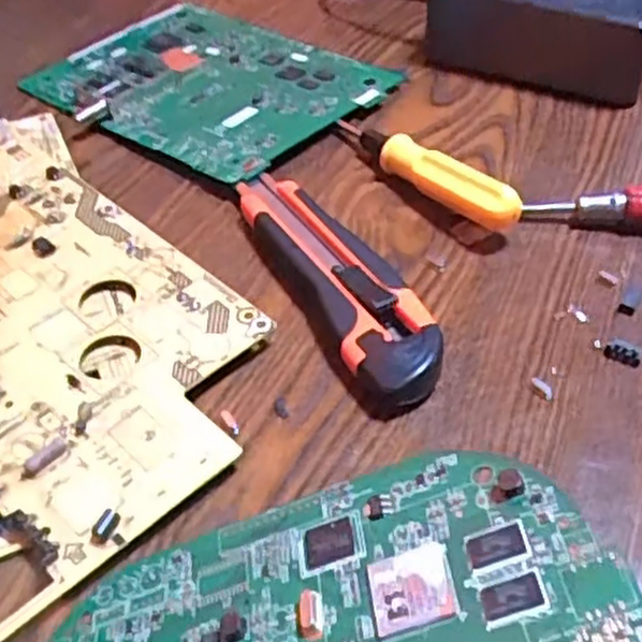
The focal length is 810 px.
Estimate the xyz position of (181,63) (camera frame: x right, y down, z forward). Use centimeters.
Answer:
(-8.4, -15.6, 49.4)

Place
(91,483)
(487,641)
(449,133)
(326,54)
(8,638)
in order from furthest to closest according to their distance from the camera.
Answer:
(326,54) → (449,133) → (91,483) → (8,638) → (487,641)

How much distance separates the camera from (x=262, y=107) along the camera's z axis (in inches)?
17.69

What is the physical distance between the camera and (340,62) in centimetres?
48.7

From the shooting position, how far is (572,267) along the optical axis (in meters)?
0.364

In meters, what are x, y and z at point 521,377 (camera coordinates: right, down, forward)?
(0.079, 0.022, 0.315)

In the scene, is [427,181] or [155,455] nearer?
[155,455]

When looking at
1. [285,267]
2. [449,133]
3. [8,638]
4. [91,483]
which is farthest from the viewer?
[449,133]

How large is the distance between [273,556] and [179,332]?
131mm

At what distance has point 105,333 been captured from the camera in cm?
32.5

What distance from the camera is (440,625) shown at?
0.593 ft

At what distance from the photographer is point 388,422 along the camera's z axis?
0.989 ft

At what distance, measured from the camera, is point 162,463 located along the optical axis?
0.920 feet

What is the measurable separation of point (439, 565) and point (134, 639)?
0.282 ft

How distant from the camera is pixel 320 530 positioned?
21.3 cm

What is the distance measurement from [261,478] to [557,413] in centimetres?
11.4

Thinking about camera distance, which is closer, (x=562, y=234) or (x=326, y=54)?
(x=562, y=234)

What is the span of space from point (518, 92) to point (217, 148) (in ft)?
0.578

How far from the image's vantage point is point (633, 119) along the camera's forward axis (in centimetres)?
44.4

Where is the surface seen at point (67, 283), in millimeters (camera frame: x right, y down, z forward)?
(-108, -16, 346)

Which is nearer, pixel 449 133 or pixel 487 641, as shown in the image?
pixel 487 641

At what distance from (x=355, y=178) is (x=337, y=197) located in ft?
0.055

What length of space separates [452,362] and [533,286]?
0.193 ft
